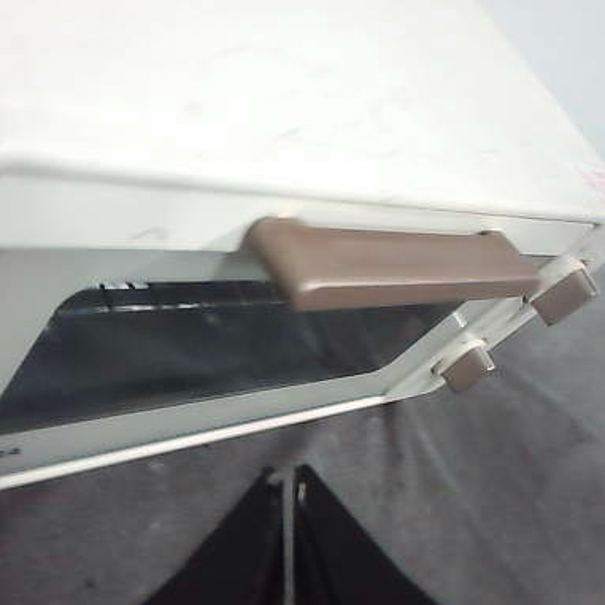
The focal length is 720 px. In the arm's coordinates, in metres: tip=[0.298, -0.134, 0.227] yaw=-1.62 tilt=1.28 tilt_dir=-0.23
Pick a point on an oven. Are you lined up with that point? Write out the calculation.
Oven: at (246, 170)
Going straight down, the gripper lands: below the picture
Error right in the picture ≈ -0.018 m
Error up in the picture ≈ 0.079 m
Picture right, in the arm's axes = (cos(yaw), sin(yaw)) = (cos(-1.62), sin(-1.62)) = (-0.049, -0.999)
Picture up, in the arm's axes = (-sin(yaw), cos(yaw)) = (0.999, -0.049)
Move = error right × picture right + error up × picture up = -0.018 × (-0.049, -0.999) + 0.079 × (0.999, -0.049) = (0.080, 0.014) m
Goal = tip + move = (0.298, -0.134) + (0.080, 0.014) = (0.378, -0.120) m
Distance to move = √(0.080² + 0.014²) = 0.081 m
Lined up (within 0.02 m)? 0.081 ≥ 0.02, so no
